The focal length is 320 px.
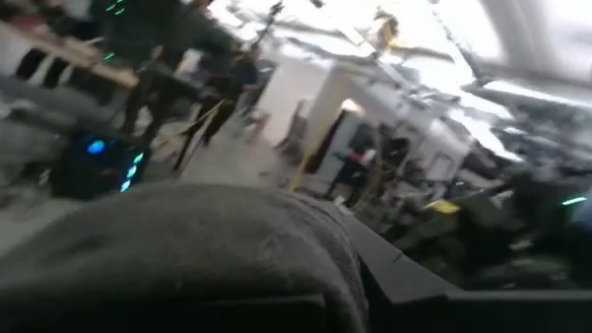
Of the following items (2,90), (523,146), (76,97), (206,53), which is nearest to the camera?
(2,90)

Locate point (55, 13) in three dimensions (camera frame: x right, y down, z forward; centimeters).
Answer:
(-157.4, -100.4, 210.3)

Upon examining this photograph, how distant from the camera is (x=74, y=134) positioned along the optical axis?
200.2 cm

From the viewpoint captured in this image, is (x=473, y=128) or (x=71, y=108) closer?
(x=71, y=108)

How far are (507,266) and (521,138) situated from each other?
5.12m

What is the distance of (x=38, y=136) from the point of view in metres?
2.18

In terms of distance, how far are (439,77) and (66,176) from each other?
4661 mm

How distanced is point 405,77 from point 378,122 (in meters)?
0.76

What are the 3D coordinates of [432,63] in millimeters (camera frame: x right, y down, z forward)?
(2003, -1506, 4624)

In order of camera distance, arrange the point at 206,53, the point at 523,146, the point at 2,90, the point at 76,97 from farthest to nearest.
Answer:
the point at 523,146, the point at 206,53, the point at 76,97, the point at 2,90

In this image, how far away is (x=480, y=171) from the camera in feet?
15.58

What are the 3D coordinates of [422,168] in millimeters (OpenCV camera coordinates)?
(1916, 37, 4808)

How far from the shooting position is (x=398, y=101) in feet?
15.61

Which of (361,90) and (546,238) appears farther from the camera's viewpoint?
(361,90)

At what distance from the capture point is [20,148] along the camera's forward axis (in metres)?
2.17

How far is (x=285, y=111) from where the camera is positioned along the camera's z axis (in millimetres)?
4845

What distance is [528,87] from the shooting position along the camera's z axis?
3.91 metres

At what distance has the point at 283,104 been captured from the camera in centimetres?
483.8

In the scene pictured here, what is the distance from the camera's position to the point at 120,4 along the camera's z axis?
2453 millimetres

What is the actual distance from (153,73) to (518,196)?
8.591 ft

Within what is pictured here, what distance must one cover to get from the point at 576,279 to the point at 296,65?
4799 millimetres

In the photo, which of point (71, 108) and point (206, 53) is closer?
point (71, 108)

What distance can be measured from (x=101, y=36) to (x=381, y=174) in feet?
12.54
